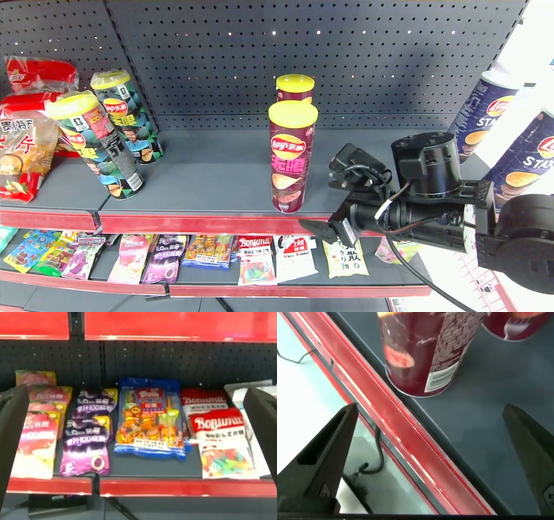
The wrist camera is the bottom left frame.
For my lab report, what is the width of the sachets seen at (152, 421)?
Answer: The true width of the sachets seen at (152, 421) is 148 mm.
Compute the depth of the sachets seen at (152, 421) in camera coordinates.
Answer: The estimated depth of the sachets seen at (152, 421) from the camera is 646 mm.
